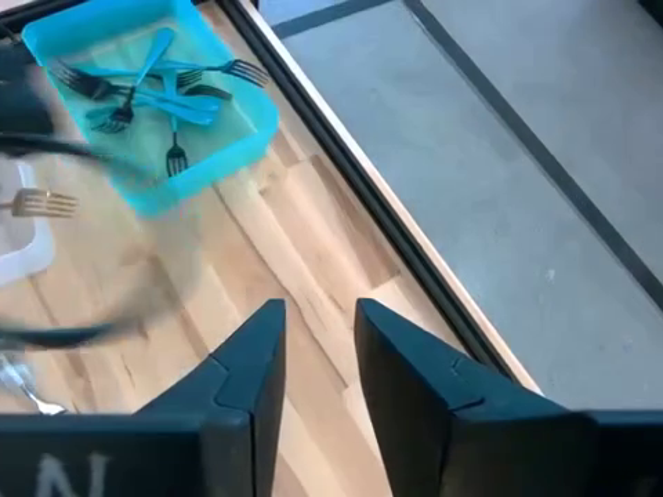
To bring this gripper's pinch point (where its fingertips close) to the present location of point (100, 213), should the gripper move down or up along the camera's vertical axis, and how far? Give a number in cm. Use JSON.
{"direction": "up", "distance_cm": 5.6}

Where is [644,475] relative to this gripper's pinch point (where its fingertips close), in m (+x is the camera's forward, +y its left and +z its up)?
(-0.071, -0.025, -0.001)

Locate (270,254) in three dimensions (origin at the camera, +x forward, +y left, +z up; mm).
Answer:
(487, 68, -7)

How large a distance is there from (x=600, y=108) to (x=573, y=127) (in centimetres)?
16.5

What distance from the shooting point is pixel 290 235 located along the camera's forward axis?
1.639ft

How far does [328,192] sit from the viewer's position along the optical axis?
52.7cm

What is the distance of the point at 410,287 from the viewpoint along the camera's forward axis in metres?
0.50

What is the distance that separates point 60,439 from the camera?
1.26 inches

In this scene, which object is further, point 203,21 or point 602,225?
point 602,225

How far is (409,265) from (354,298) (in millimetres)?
74

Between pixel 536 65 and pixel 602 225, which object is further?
pixel 536 65

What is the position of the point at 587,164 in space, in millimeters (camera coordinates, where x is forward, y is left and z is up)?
(1733, -930, 306)

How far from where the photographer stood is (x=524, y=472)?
1.95 inches

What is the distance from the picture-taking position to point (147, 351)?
1.402 ft

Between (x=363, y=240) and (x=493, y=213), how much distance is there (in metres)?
1.20

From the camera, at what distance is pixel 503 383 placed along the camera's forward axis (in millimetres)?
70

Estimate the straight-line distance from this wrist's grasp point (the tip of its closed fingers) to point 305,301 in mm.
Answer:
369

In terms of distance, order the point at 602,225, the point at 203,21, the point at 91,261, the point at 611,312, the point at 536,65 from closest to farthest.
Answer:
the point at 91,261 → the point at 203,21 → the point at 611,312 → the point at 602,225 → the point at 536,65

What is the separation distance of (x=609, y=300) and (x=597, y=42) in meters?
1.14

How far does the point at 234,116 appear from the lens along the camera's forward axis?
53.8 centimetres

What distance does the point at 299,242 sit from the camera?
49.9 centimetres

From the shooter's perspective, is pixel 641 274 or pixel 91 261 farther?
pixel 641 274

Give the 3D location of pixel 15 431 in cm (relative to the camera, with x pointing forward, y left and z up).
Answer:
(3.2, 2.4, -1.4)

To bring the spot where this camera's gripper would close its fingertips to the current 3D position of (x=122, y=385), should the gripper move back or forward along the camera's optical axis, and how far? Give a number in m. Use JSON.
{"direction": "forward", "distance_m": 0.302}

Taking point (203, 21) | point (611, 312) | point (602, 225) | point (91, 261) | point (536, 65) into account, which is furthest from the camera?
point (536, 65)

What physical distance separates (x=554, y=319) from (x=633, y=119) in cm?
93.8

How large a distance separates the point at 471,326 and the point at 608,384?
121.8 centimetres
